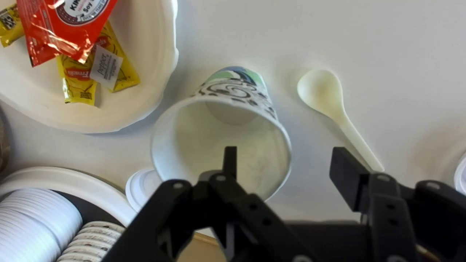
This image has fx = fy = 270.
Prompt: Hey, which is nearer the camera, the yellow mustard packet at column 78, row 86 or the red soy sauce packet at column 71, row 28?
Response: the red soy sauce packet

